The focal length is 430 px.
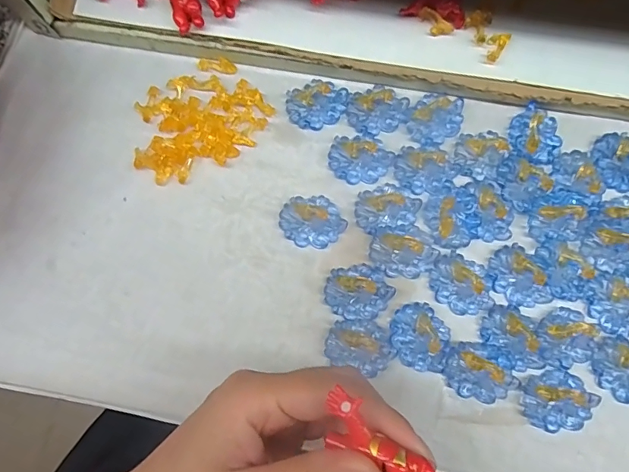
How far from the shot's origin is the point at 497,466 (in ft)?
0.74

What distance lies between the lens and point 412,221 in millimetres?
254

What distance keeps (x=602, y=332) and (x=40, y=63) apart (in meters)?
0.37

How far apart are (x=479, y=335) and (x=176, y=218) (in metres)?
0.19

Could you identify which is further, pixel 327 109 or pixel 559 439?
pixel 327 109

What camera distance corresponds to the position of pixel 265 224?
0.844 feet

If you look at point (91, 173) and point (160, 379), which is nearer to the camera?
point (160, 379)

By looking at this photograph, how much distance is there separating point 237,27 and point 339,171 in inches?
4.23

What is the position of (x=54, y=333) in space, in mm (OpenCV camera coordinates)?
(-146, 55, 250)

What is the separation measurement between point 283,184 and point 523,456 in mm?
198

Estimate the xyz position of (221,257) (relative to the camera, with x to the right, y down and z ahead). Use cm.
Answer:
(-5.4, 1.3, 25.5)

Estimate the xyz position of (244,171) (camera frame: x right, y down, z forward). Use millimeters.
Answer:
(-42, -39, 266)

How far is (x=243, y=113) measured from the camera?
26.9cm

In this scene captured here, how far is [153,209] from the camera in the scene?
26.5 centimetres

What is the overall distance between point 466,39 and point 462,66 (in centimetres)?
1.8

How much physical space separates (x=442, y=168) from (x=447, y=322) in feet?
0.30

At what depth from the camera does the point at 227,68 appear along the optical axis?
276 millimetres

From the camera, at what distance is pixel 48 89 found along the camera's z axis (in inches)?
11.10

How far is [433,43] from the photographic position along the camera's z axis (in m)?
0.26

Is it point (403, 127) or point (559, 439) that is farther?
point (403, 127)

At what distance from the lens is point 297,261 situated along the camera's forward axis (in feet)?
0.83
